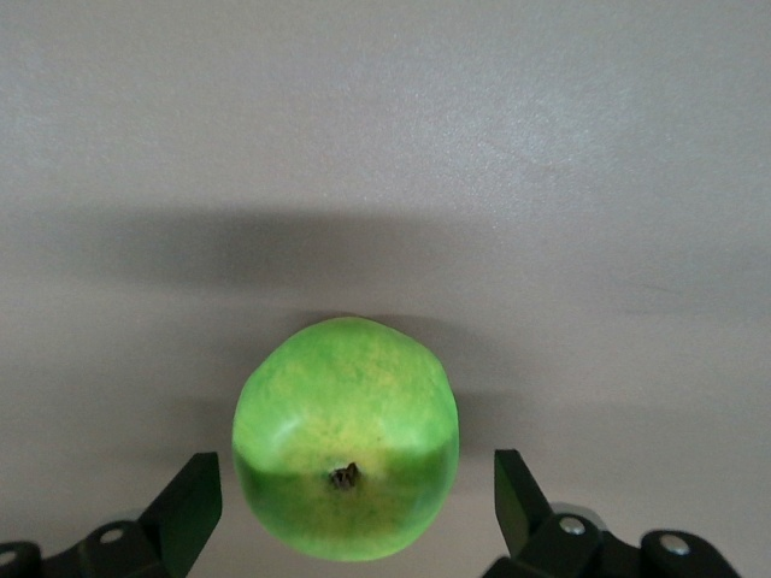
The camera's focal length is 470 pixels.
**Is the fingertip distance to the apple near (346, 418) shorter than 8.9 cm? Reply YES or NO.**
YES.

